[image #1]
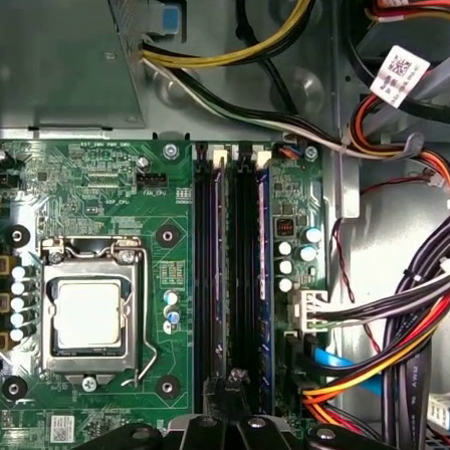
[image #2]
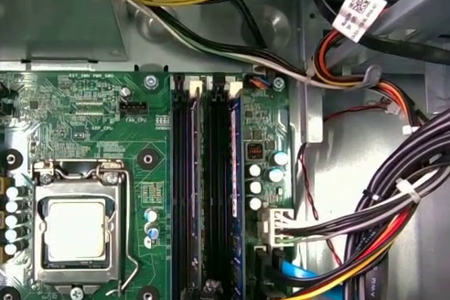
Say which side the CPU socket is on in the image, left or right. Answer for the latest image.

left

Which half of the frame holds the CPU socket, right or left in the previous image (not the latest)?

left

